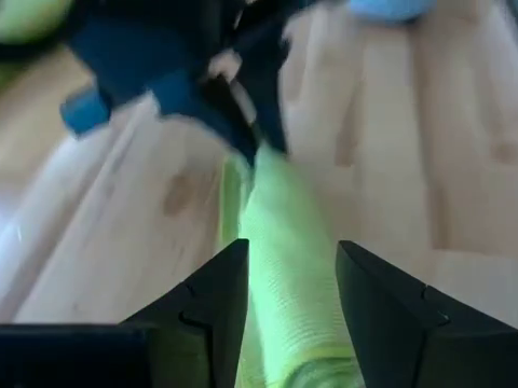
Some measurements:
how far r the fingers from the teal microfiber towel seen at <305, 330>
Tell me briefly. -> Approximately 5.0 centimeters.
